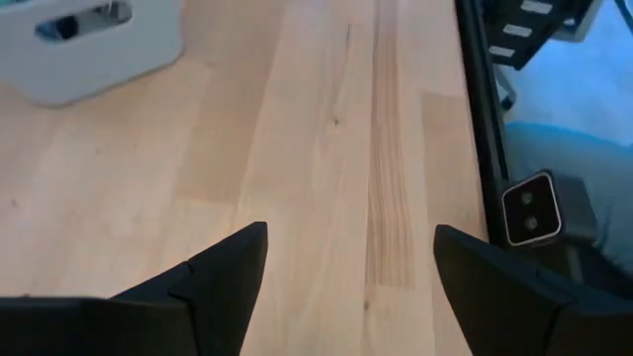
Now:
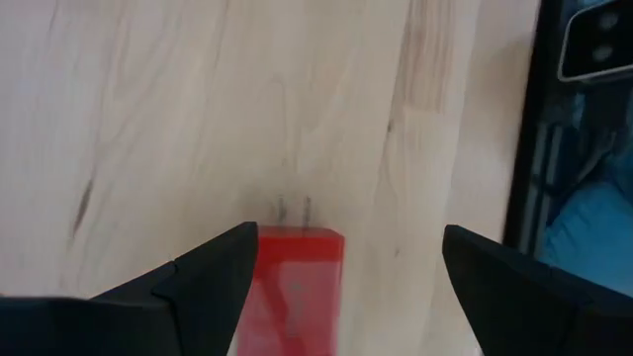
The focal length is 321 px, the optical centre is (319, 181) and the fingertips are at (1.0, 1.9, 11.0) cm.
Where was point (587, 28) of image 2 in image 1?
[515, 203]
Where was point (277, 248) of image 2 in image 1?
out of view
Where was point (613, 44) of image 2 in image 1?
[535, 215]
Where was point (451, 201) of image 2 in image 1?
out of view
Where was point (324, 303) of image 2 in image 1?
out of view
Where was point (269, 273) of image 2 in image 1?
out of view
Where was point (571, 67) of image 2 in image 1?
[514, 235]
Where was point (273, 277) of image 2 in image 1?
out of view
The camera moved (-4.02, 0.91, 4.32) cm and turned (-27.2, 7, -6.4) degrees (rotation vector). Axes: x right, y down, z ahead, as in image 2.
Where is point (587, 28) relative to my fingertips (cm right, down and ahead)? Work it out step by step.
In image 1: (515, 203)
Lens distortion: small
Without the rotation = (515, 203) rotated by (27.2, -7, 6.4) degrees = (480, 68)
Parallax in x = 480 - 587 = -107 px
Pixels from centre = 480 - 319 = 161 px
Depth = (focal length × move right - pixels from centre × move ahead) / parallax = (321 × (-4.02) - 161 × 4.32) / (-107) = (-1290.42 - 695.52) / (-107) = -1985.94 / (-107) = 18.6 cm
Right of the camera ≈ 15.8 cm
Down from the camera ≈ -9.0 cm
Offset = (right, down, depth) - fingertips = (15.8, -9.0, 18.6) - (1.0, 1.9, 11.0) = (14.8, -10.9, 7.6) cm
If I closed now, would that point be between the fingertips? no
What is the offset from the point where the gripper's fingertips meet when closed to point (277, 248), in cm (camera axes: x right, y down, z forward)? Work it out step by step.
In image 1: out of view, so can't triangulate
Estimated depth ≈ 13.4 cm
Right of the camera = (x - centre x) × depth / focal length = (277 - 319) × 13.4 / 321 = -1.8 cm
Down from the camera = (y - centre y) × depth / focal length = (248 - 181) × 13.4 / 321 = 2.8 cm
Offset = (right, down, depth) - fingertips = (-1.8, 2.8, 13.4) - (1.0, 1.9, 11.0) = (-2.8, 0.9, 2.4) cm
If I closed now, would that point be between the fingertips? no
